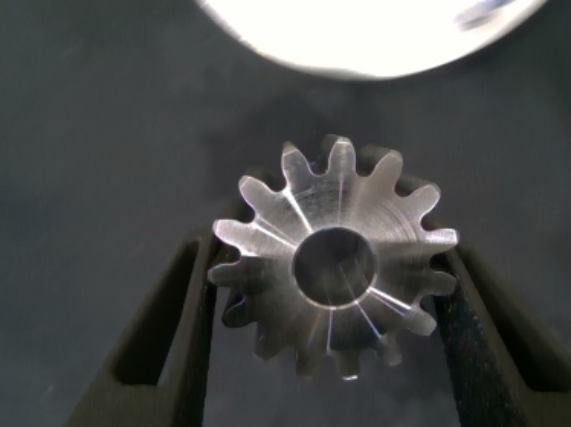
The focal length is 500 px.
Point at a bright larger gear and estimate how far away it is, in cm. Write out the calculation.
Position in the image: (336, 270)
Edges: (324, 358), (345, 139)
Apparent size = sqrt((345 - 324)**2 + (358 - 139)**2) = 220 px
True size ~ 4.5 cm
Distance from the camera = focal length * true size / apparent size = 500 * 4.5 / 220 = 10.2 cm
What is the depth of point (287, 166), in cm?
9.8
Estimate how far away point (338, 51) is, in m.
0.158
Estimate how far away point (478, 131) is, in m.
0.173
